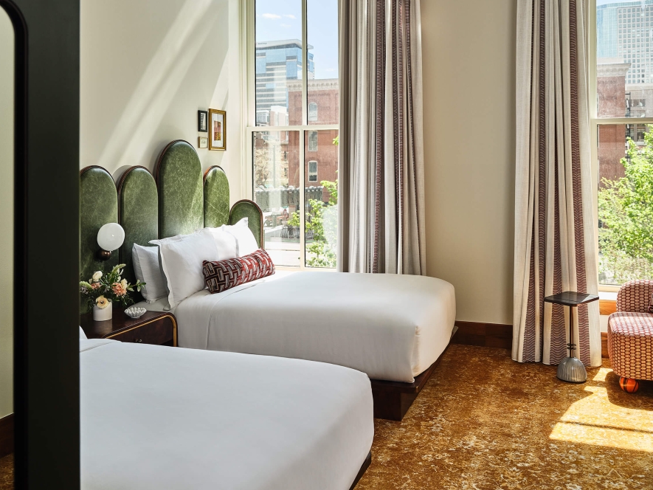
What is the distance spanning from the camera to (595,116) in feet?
14.7

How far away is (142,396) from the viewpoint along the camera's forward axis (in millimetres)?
2016

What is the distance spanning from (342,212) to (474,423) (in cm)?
239

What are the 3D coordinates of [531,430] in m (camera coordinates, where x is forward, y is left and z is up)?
(3.09, -1.10, -1.00)

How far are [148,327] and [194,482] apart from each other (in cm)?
212

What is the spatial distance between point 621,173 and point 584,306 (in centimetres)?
111

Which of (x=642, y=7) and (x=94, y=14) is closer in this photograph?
(x=94, y=14)

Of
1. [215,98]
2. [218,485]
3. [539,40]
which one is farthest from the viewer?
[215,98]

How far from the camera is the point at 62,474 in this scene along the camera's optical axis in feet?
2.27

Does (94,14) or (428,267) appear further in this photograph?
(428,267)

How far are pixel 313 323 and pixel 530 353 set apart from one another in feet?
6.49

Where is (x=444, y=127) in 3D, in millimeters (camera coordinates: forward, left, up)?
(4846, -995, 992)

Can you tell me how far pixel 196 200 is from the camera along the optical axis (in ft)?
15.6

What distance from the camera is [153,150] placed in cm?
429

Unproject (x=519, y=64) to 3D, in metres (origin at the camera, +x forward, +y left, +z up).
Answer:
(4.37, -1.47, 1.37)

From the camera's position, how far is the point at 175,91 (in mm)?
4513

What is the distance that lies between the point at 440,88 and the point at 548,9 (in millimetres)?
995

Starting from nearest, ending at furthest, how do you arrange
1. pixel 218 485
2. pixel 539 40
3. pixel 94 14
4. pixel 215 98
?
1. pixel 218 485
2. pixel 94 14
3. pixel 539 40
4. pixel 215 98

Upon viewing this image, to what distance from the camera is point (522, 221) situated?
439 centimetres

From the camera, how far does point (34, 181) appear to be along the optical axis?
640mm

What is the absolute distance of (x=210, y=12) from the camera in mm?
4994

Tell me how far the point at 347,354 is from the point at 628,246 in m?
2.62
